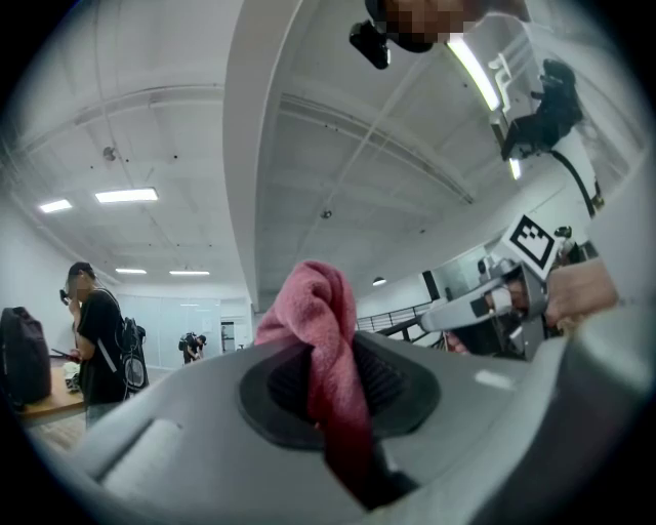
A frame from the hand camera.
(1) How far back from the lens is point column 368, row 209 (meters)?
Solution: 3.761 meters
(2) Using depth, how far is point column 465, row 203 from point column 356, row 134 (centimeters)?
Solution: 443.4 centimeters
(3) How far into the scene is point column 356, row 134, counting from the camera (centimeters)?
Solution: 181.7 centimeters
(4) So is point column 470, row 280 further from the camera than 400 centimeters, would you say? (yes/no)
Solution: yes
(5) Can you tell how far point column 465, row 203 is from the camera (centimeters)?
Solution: 378.1 centimeters
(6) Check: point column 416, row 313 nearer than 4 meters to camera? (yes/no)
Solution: no
